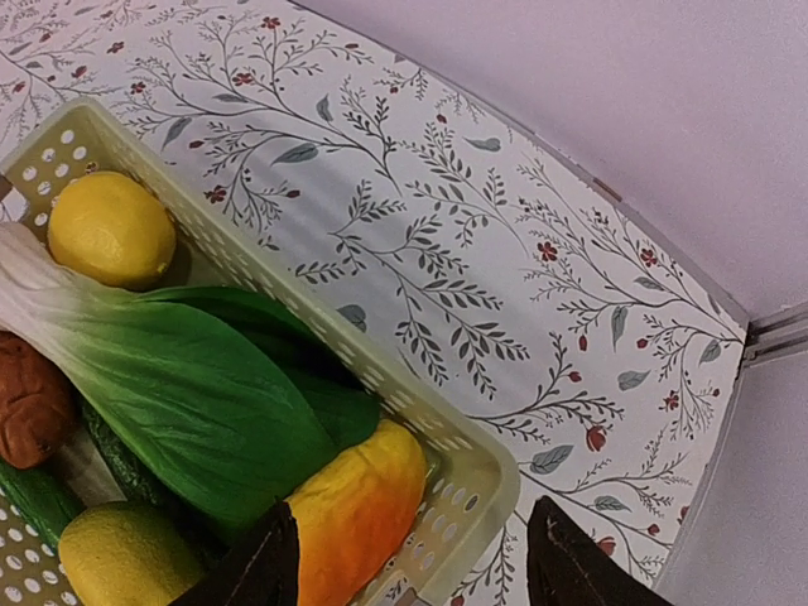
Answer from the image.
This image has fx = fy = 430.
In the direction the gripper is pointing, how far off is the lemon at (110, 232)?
11.1 cm
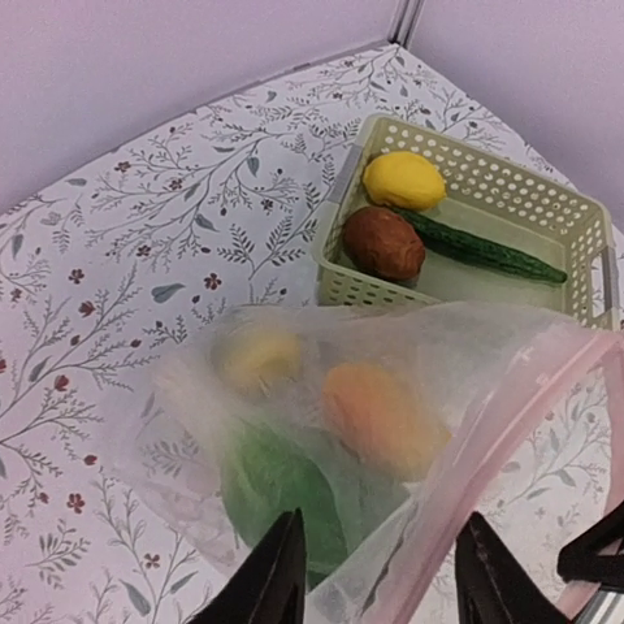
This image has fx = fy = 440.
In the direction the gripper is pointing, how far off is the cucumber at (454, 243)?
37.6 cm
